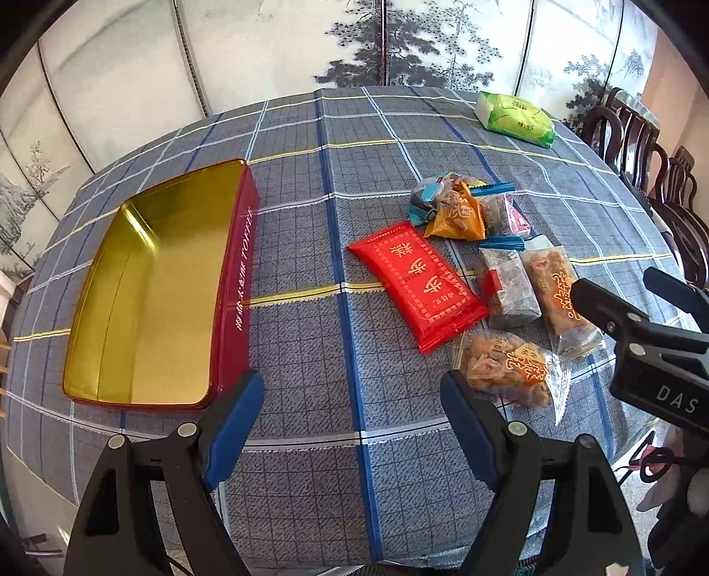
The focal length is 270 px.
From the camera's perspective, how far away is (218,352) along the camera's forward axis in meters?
0.138

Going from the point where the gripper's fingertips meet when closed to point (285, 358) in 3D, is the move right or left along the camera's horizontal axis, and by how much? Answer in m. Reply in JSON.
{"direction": "left", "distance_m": 0.047}

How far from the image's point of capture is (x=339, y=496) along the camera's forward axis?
13.8cm

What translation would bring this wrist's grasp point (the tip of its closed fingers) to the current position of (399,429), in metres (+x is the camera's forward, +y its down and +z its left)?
(0.027, 0.046, -0.029)

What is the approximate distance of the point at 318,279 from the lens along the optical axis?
0.212m

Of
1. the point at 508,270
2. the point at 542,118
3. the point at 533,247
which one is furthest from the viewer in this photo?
the point at 542,118

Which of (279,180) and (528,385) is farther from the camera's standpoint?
(279,180)

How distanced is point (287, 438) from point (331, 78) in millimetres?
757

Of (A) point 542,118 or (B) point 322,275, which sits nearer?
(B) point 322,275

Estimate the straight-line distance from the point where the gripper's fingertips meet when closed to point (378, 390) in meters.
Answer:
0.048

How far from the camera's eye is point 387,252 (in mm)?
209

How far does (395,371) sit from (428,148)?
0.285 meters

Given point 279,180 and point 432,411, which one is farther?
point 279,180

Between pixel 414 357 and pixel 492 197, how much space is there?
149mm

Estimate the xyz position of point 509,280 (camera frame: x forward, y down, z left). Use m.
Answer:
(0.177, -0.015, -0.115)

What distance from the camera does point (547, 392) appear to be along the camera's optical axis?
0.143m

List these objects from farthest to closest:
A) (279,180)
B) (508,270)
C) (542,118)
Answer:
(542,118), (279,180), (508,270)

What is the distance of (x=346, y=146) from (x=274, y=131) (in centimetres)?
13.6

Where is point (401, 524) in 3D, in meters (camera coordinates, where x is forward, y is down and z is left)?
(0.125, 0.137, -0.030)

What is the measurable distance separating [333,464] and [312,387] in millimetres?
53

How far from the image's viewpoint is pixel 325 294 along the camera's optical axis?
207 mm

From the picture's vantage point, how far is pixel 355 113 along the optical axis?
0.371 m

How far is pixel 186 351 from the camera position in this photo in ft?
0.620

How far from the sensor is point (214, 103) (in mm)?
524

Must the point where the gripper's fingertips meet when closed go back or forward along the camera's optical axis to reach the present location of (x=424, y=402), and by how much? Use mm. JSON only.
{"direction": "forward", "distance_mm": 35}

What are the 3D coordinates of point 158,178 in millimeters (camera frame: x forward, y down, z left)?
(323, -197, 312)

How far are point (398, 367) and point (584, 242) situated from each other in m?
0.272
